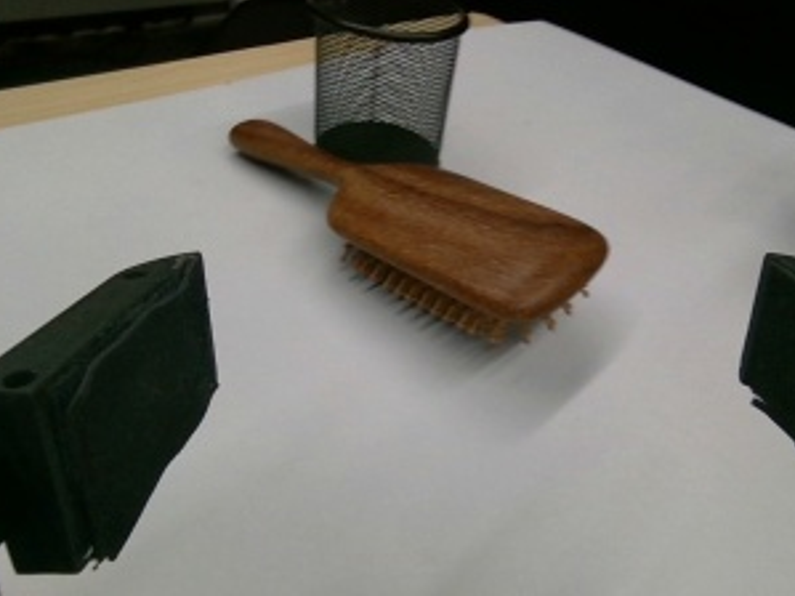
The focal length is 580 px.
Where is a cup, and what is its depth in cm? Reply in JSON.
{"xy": [389, 9], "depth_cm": 35.1}
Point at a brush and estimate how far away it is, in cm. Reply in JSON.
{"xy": [474, 254], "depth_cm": 25.2}
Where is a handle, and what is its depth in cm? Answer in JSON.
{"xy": [264, 139], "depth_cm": 33.9}
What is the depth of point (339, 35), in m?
0.296
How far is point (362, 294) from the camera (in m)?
0.287
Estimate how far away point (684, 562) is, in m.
0.208
